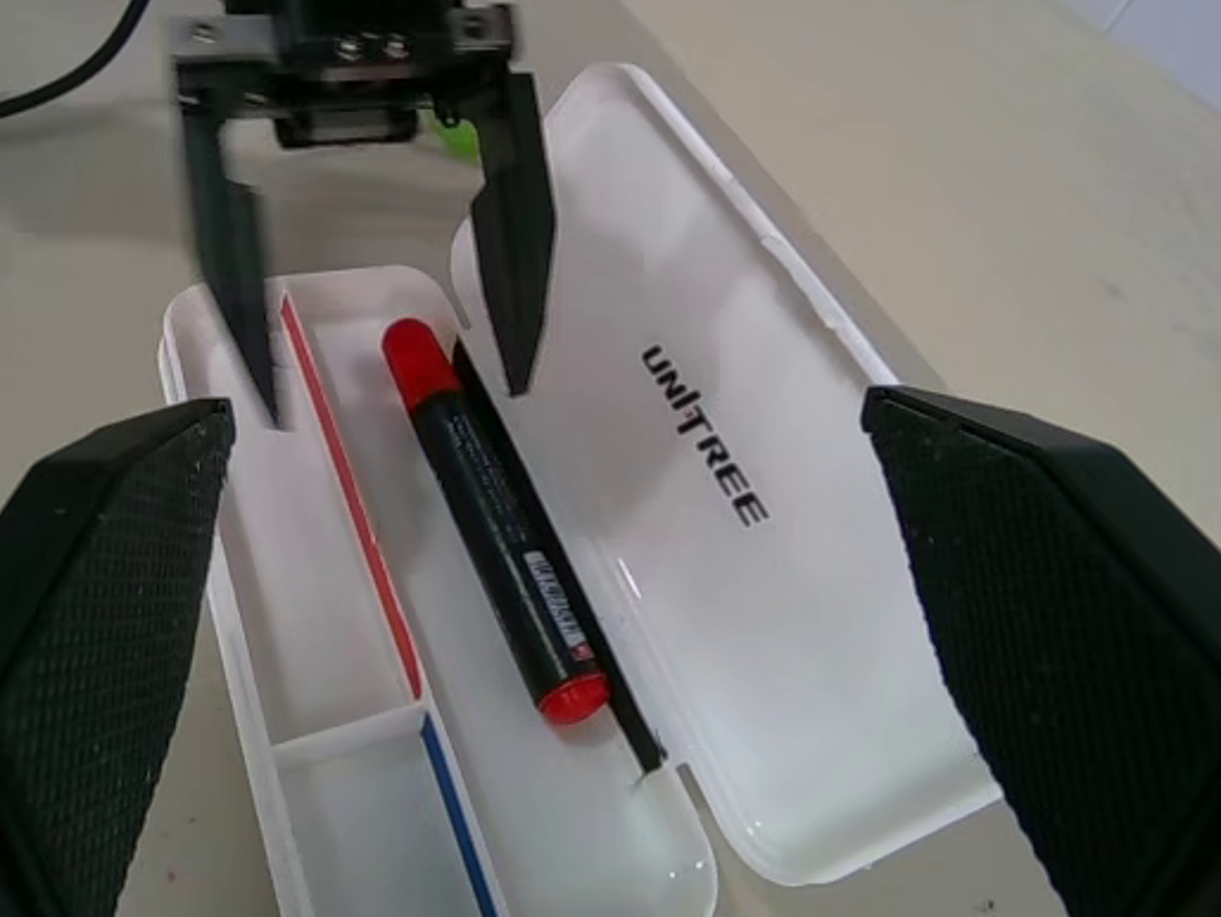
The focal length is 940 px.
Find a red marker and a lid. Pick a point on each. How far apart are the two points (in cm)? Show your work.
Red marker: at (568, 685), depth ~ 22.7 cm
Lid: at (699, 459), depth ~ 24.1 cm
Offset in the image plane ~ 6.3 cm
Depth offset = 24.1 - 22.7 = 1.4 cm
Total distance = sqrt(offset in the image plane**2 + depth offset**2) = sqrt(6.3**2 + 1.4**2) = 6.5 cm
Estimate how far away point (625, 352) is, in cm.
25.7
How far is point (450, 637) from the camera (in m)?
0.243
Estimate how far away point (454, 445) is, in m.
0.266
